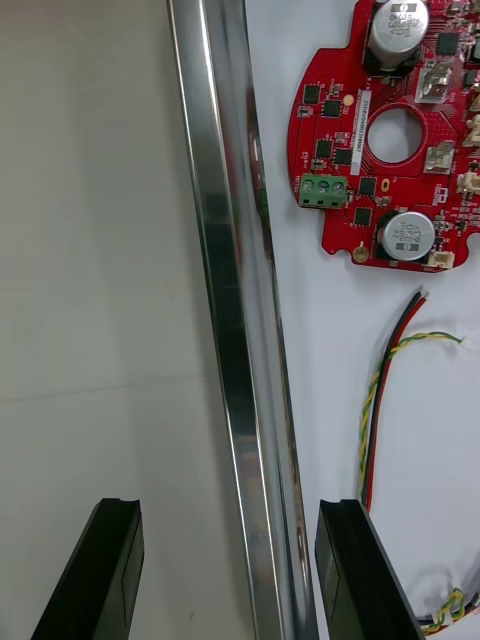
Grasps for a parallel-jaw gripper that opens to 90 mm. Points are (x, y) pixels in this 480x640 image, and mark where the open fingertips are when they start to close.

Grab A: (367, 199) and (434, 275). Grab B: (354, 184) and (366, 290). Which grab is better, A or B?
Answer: A

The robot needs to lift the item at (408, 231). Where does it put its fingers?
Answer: [[399, 179], [401, 288]]

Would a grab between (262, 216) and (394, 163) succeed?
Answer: No

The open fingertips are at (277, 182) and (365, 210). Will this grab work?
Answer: No

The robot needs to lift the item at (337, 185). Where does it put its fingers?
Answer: [[317, 236], [326, 144]]

